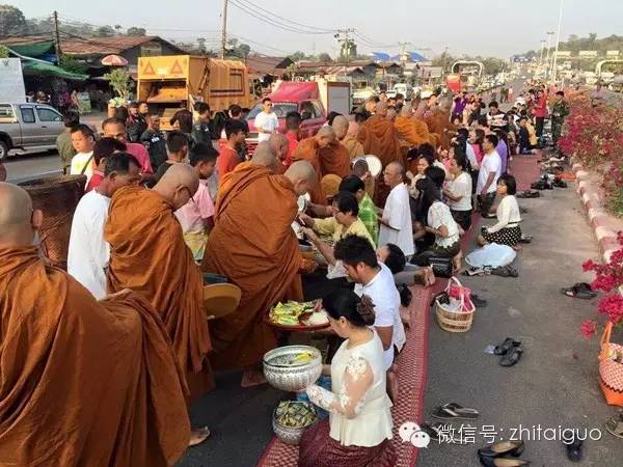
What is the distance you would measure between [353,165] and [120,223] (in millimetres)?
4489

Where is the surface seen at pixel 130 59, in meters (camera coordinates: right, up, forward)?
(-11.42, 10.96, 33.00)

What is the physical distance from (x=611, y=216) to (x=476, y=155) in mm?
2791

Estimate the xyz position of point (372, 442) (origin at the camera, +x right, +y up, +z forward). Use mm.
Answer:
(314, -1081, 2705)

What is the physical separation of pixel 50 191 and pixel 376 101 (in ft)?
30.0

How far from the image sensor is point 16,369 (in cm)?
192

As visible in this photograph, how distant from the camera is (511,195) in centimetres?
708

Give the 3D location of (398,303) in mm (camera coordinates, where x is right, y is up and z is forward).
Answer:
(556, -449, 3355)

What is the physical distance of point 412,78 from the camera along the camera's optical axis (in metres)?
69.8

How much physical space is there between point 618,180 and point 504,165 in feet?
9.20

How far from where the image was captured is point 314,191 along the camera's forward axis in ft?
19.2

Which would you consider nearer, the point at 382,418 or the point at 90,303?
the point at 90,303

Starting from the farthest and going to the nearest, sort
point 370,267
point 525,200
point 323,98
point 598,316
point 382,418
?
point 323,98 > point 525,200 > point 598,316 > point 370,267 > point 382,418

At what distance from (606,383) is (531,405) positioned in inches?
21.7

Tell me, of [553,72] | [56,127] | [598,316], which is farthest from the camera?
[553,72]

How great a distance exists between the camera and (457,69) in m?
48.4

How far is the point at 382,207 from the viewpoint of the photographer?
841cm

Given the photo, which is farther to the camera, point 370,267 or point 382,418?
point 370,267

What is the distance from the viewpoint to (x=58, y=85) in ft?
85.6

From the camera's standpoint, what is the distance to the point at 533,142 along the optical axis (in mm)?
16250

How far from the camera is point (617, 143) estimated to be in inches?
394

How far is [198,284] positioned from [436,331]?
2.66 meters

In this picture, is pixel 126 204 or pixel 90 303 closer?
pixel 90 303
